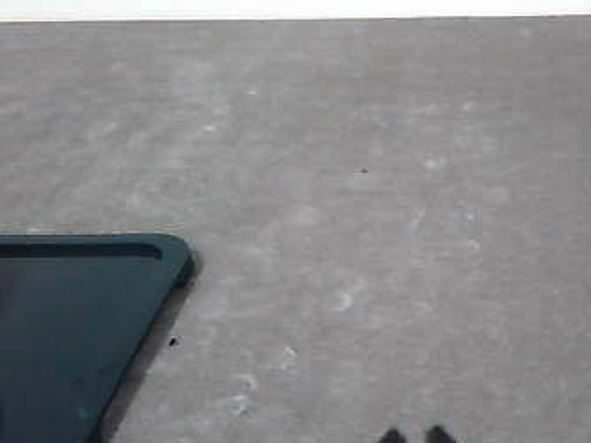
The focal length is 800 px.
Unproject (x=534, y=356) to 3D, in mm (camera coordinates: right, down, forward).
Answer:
(94, 53, 304)

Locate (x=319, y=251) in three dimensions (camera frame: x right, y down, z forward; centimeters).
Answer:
(1.2, 1.5, 38.9)

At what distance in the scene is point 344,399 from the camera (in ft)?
0.98

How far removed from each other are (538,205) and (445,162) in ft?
0.23

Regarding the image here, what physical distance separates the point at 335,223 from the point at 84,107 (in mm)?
246

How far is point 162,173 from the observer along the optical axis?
1.579 ft

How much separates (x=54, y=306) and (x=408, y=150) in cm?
21.7

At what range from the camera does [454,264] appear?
0.37m

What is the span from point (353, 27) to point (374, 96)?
0.504 ft

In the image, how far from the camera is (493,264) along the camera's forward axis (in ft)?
1.19

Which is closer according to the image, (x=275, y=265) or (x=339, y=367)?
(x=339, y=367)

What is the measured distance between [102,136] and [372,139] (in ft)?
0.56

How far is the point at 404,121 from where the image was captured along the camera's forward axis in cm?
51.1

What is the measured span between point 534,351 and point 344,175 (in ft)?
0.59

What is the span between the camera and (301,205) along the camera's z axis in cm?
43.0

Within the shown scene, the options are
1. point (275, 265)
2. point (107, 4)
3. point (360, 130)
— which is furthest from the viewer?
point (107, 4)

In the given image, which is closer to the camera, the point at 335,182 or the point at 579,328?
the point at 579,328

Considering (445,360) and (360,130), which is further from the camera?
(360,130)

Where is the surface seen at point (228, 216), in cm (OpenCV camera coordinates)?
(-3.4, -0.3, 42.9)

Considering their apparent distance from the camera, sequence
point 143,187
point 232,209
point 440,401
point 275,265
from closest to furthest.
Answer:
point 440,401 → point 275,265 → point 232,209 → point 143,187

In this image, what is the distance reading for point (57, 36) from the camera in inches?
28.54

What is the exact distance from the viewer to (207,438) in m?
0.29

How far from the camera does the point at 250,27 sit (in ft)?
2.32
